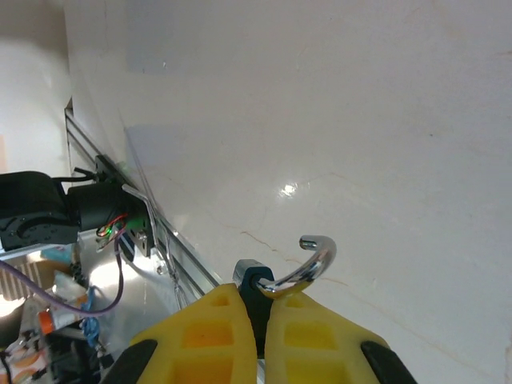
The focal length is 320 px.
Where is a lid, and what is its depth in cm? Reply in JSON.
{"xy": [45, 316], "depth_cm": 72.5}
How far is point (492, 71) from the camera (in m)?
0.116
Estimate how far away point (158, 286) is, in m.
0.421
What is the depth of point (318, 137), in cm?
18.1
